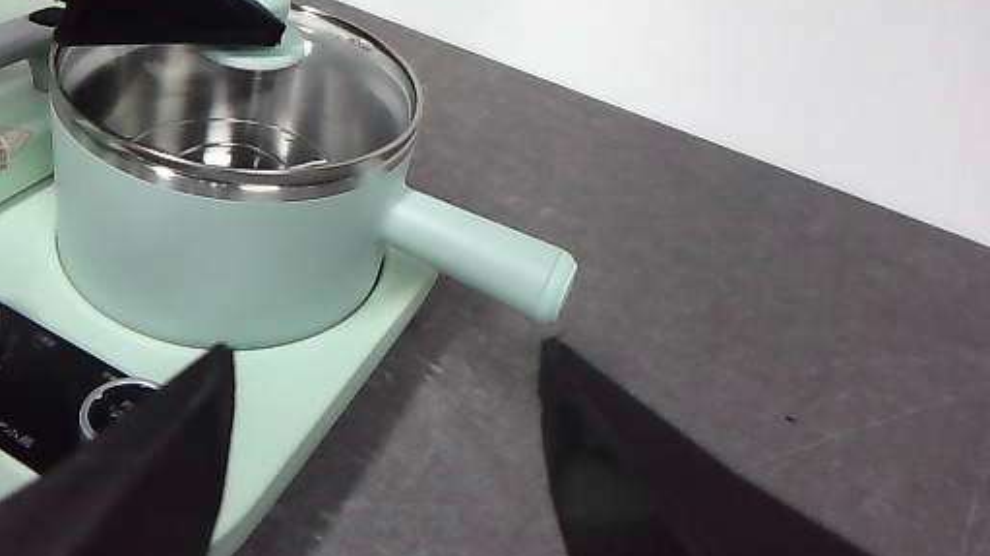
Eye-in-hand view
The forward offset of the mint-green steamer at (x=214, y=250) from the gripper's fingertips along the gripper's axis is 0.19 meters.
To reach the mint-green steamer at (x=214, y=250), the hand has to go left.
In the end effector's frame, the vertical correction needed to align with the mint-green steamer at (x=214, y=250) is 0.08 meters down.
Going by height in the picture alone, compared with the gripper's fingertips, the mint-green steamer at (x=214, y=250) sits higher.
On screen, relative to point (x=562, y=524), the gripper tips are higher.
